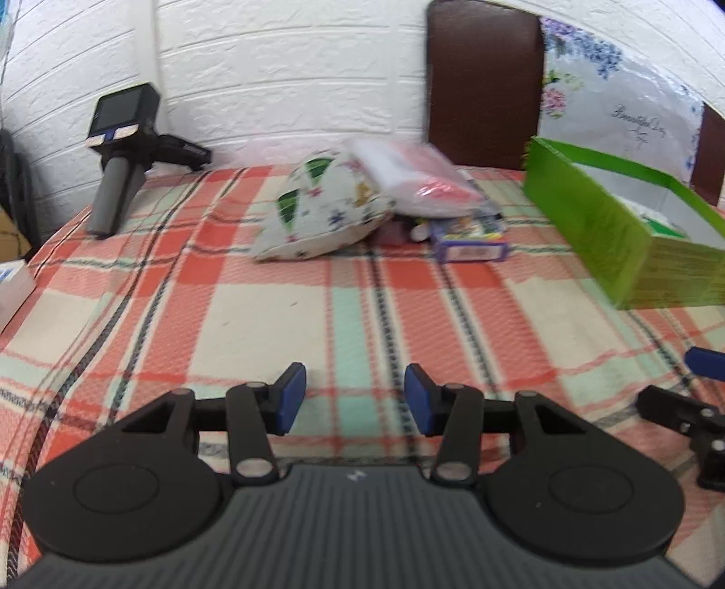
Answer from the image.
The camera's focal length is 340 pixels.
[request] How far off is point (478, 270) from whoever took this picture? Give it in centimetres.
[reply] Depth: 23.4 cm.
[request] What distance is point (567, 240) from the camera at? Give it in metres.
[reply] It's 0.265 m away.
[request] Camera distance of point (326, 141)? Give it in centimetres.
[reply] The depth is 43.1 cm.
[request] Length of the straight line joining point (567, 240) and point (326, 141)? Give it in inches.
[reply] Looks like 13.0 in.
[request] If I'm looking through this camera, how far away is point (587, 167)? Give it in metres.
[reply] 0.319 m.
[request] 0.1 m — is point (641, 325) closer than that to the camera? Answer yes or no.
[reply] no
